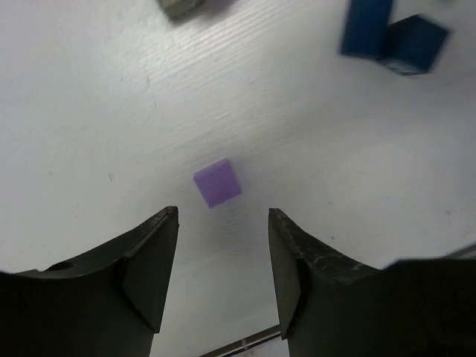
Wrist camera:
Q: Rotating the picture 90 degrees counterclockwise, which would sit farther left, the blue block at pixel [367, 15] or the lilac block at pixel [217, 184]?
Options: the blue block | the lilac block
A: the blue block
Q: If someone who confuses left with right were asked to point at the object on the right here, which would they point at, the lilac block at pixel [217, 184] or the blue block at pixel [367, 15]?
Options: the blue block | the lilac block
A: the lilac block
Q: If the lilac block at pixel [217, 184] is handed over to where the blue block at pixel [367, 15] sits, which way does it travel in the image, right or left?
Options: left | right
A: right
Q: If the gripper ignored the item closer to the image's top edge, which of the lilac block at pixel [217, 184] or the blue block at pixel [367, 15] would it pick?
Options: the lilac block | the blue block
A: the lilac block
